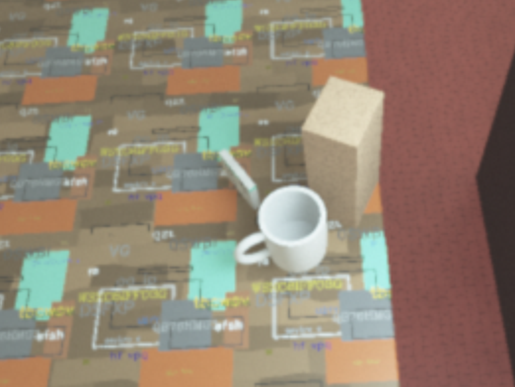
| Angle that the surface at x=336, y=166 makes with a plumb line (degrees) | 0 |
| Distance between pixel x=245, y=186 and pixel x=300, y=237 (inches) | 3.5 |
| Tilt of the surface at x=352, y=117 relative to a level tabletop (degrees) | 0 |
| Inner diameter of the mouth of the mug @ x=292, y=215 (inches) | 2.5 |
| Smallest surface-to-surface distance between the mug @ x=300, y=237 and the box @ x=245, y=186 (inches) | 1.4 |
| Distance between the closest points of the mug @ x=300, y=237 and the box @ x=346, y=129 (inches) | 0.5 |
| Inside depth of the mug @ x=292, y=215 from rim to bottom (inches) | 2.8 |
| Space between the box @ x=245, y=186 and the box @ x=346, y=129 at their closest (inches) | 2.5 |
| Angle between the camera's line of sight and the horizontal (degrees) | 59 |
